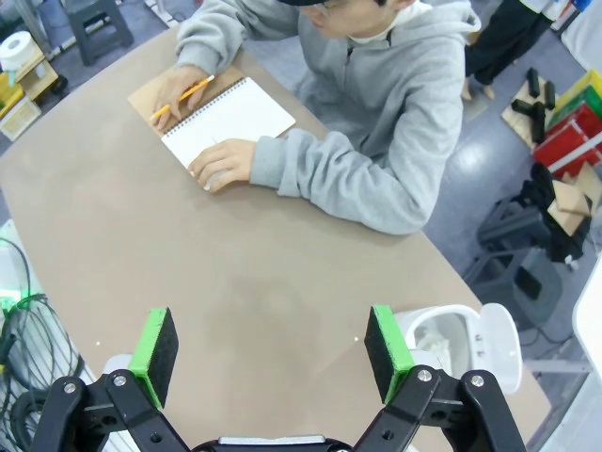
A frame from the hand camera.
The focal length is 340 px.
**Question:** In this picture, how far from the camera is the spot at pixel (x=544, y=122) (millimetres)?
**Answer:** The spot at pixel (x=544, y=122) sits about 1735 mm away.

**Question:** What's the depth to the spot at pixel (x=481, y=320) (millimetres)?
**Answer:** Looks like 408 mm.

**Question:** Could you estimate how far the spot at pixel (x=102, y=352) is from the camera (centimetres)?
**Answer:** 47.5 cm or so.

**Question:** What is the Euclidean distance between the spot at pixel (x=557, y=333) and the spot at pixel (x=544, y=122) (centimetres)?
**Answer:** Around 130.5 cm, point to point.

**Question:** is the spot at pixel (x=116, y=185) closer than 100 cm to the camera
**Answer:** Yes.

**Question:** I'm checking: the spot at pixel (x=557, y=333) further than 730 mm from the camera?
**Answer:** Yes.

